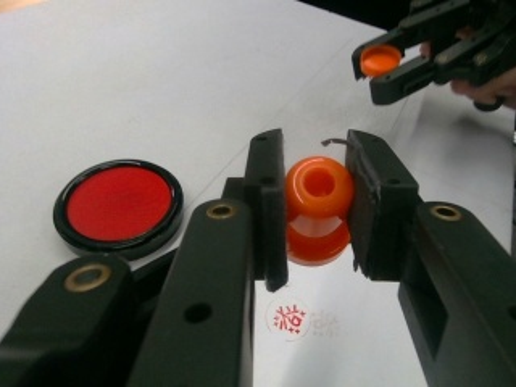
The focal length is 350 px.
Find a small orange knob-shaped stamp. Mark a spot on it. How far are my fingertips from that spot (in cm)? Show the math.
Where the fingertips would meet: at (305, 178), depth ≈ 10.8 cm
Small orange knob-shaped stamp: at (320, 187), depth ≈ 9.9 cm
Forward = object depth - fingertip depth = 9.9 - 10.8 = -0.9 cm
Right of the fingertips ≈ 0.4 cm
Down from the fingertips ≈ 0.3 cm
Straight-line distance = sqrt(forward^2 + right^2 + down^2) = sqrt((-0.9)^2 + 0.4^2 + 0.3^2) = 1.0 cm
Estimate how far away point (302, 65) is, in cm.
36.1
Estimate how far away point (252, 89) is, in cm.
31.9
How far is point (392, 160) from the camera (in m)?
0.09
